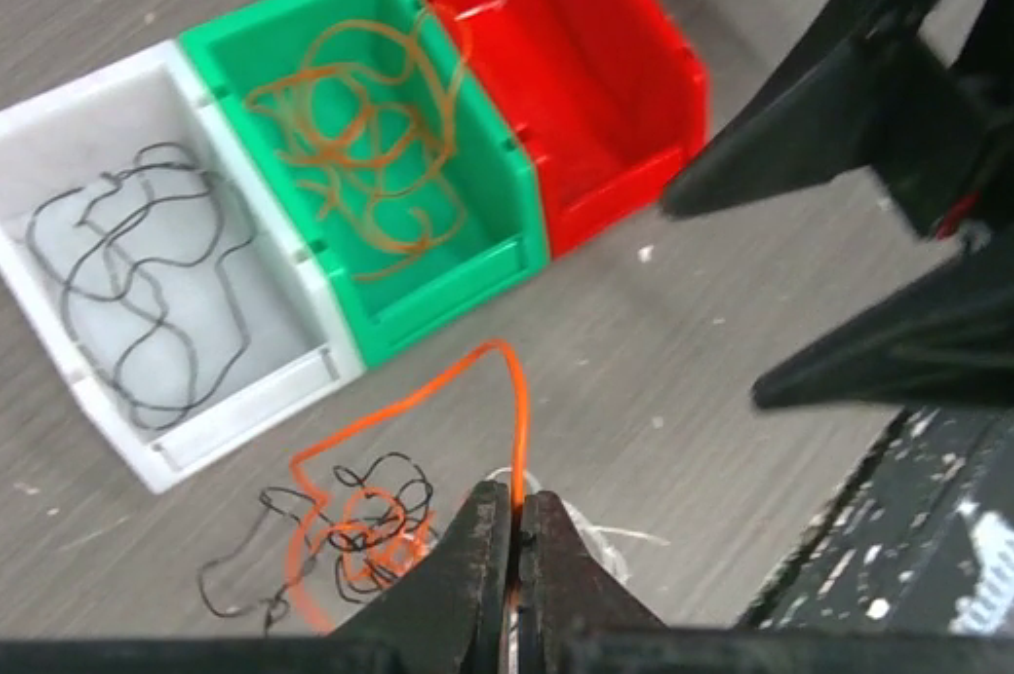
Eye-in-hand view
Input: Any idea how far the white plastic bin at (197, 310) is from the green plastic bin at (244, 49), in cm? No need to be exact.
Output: 14 cm
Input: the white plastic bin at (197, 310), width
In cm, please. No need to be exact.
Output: Something like 12 cm.
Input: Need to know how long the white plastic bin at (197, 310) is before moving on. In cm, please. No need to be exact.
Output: It measures roughly 18 cm.
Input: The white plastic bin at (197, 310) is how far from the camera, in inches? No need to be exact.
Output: Maybe 18 in.
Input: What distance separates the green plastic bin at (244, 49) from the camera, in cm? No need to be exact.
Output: 42 cm from the camera.
